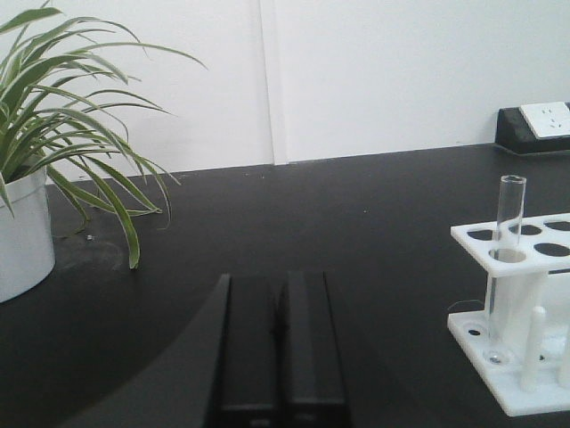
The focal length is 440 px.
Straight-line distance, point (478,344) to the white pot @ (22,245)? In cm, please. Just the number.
45.3
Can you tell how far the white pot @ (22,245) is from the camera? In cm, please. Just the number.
47.4
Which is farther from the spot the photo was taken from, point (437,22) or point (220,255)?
point (437,22)
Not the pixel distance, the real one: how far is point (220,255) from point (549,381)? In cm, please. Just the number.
34.7
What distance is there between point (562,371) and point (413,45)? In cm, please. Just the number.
64.5
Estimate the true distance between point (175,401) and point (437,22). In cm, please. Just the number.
86.8
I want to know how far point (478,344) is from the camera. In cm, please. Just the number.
35.0
